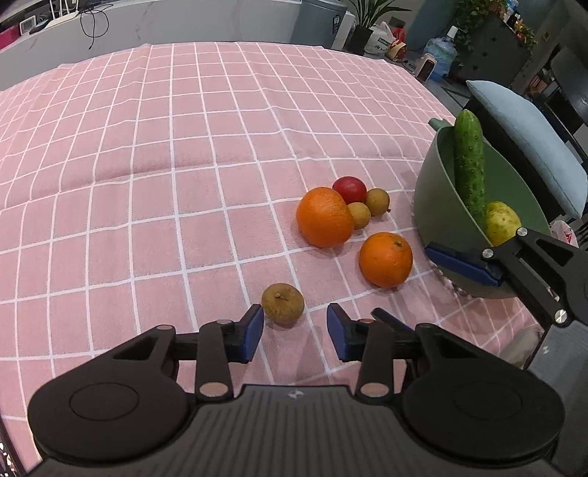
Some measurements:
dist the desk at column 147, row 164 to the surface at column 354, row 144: 228 mm
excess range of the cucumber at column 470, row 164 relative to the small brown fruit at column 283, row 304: 64 mm
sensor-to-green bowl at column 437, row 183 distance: 196 mm
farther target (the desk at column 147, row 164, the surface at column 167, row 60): The surface at column 167, row 60
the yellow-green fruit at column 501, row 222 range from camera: 234 mm
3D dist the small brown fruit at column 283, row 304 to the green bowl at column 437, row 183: 153 mm
